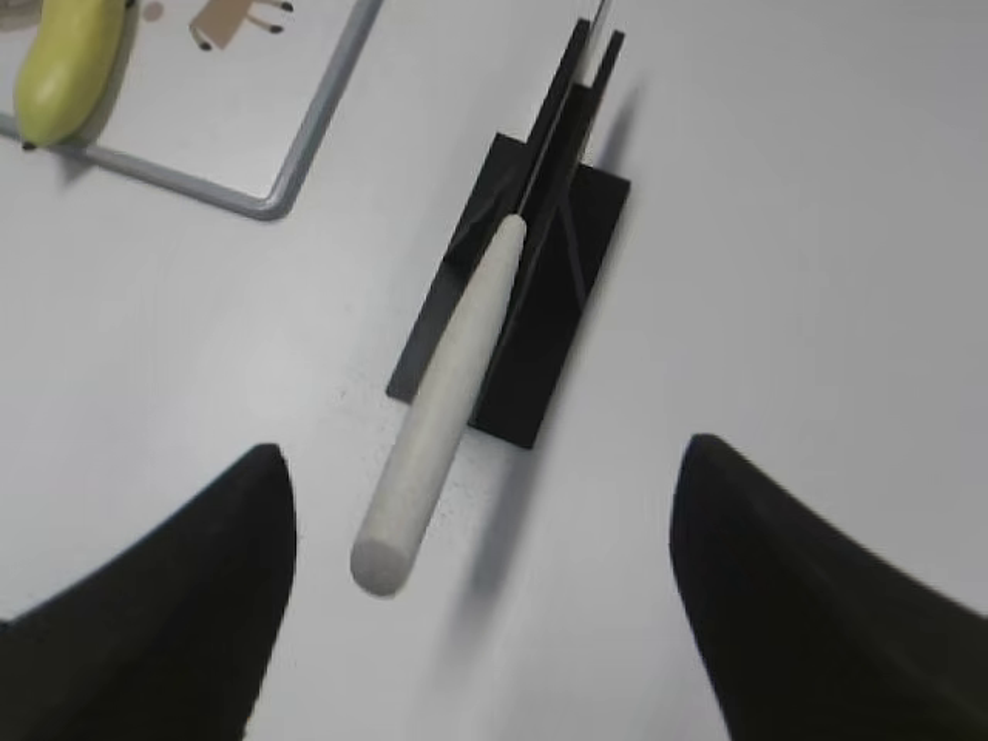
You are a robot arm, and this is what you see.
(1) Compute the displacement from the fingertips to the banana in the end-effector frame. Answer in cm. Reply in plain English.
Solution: Estimate: 20.2 cm to the left, 3.7 cm up and 29.9 cm forward.
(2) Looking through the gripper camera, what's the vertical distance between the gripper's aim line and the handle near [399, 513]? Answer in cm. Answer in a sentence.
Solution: Go 6.4 cm down.
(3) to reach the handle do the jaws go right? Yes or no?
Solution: No
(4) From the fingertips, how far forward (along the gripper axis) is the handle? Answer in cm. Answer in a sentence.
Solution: It's 8.2 cm.
